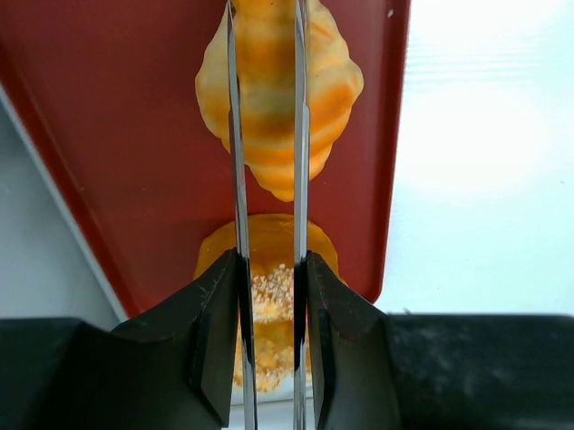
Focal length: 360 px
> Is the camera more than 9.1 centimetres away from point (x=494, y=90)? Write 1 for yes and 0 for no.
1
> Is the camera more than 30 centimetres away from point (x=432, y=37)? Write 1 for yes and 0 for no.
0
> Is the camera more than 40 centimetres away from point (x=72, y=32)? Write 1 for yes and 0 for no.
0
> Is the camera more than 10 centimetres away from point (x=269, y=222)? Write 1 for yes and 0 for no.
1
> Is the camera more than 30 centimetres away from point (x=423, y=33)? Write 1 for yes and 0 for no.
0
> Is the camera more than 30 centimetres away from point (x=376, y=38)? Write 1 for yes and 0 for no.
0
